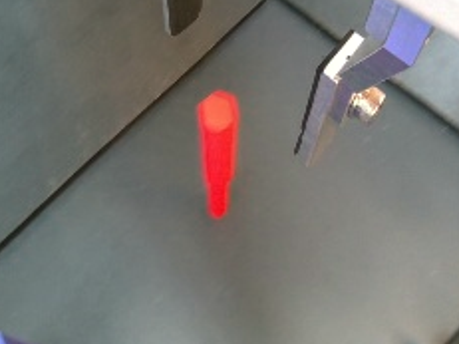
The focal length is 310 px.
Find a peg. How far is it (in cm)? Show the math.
Location: (215, 150)
Opposite edges: (201, 154), (235, 154)
Size in the image = 235 - 201 = 34 px
True size ≈ 2.2 cm
Depth = focal length * true size / size in the image = 310 * 2.2 / 34 = 20.1 cm
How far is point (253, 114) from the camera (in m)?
0.31
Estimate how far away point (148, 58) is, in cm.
30.2
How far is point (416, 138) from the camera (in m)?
0.30
